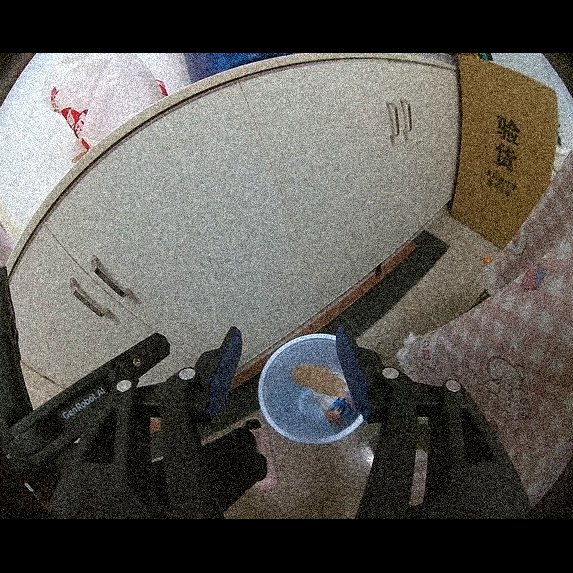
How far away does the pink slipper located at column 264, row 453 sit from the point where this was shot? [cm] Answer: 52.3 centimetres
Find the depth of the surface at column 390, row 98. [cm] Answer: 35.6 centimetres
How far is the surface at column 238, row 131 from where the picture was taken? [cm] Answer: 28.5 centimetres
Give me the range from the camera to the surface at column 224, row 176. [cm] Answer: 32.2 centimetres
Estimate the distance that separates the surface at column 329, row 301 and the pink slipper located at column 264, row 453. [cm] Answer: 54.3 centimetres
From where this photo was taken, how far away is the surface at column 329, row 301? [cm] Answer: 74.7 centimetres
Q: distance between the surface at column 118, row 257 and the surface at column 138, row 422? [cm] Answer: 35.1 centimetres
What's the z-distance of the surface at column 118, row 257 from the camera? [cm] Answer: 29.9 centimetres
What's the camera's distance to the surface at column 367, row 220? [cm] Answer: 59.2 centimetres
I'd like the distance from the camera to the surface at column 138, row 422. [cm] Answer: 5.5 centimetres
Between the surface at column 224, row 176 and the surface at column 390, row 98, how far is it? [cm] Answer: 45.5 centimetres
